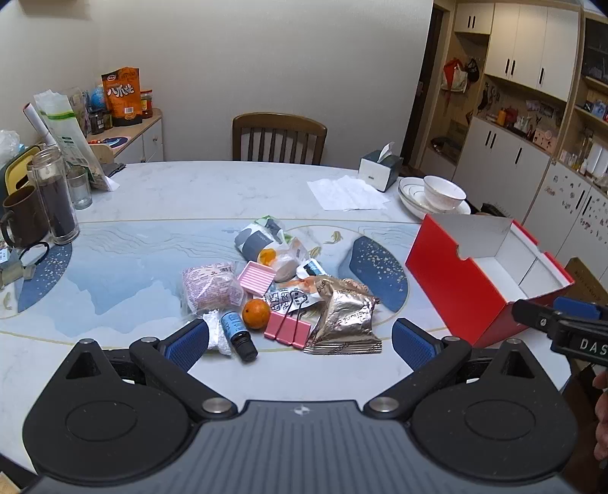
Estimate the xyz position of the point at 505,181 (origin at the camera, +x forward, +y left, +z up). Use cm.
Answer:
(188.8, -172.1, 59.5)

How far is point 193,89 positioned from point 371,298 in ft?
4.20

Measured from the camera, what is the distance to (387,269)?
18.89 inches

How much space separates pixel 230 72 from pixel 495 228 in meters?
1.24

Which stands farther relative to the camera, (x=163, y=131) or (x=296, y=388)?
(x=163, y=131)

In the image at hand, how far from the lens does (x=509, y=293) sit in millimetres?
468

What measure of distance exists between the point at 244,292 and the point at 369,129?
52.05 inches

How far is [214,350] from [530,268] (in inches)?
24.09

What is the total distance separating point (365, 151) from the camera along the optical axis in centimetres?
148.1

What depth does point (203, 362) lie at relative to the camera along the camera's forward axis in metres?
0.30

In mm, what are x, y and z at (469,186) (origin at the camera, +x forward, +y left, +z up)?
(2354, -1628, 643)

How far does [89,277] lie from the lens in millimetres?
360

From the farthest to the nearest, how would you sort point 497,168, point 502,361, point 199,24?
point 497,168 → point 199,24 → point 502,361

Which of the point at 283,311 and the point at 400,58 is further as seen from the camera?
the point at 400,58

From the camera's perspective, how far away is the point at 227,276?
35.1cm

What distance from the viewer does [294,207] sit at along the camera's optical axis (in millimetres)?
605

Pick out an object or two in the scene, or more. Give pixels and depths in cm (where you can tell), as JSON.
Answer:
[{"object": "brown mug", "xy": [25, 216]}, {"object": "wooden chair", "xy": [279, 122], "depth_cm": 126.4}, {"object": "gold foil packet", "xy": [347, 321], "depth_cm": 32.9}, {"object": "red box", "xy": [483, 279], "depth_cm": 31.9}, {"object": "glass jar", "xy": [54, 195]}, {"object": "pink ridged dish", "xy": [256, 278], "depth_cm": 39.2}]

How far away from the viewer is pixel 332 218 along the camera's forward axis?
591 mm
